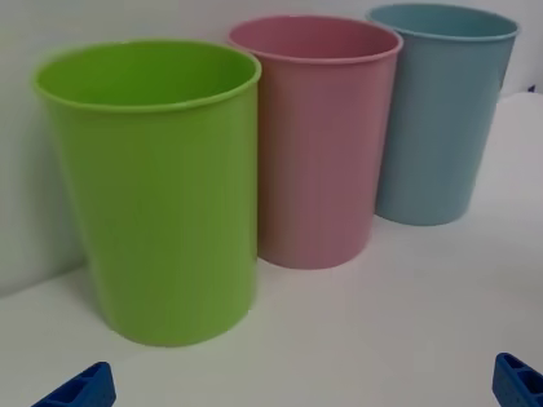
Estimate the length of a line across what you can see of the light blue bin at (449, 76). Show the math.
Physical size ≈ 26.0 cm
Edge pixels: (444, 5), (444, 222)
Size in pixels = 222 - 5 = 217 px
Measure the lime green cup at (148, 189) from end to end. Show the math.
Physical size ≈ 26.0 cm
Edge pixels: (148, 41), (148, 343)
Size in pixels = 343 - 41 = 302 px
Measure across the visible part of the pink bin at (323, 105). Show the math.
Physical size ≈ 26.3 cm
Edge pixels: (315, 16), (315, 268)
Size in pixels = 268 - 16 = 252 px
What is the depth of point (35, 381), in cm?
40.8
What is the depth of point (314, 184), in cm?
47.7
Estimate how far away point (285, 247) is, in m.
0.524
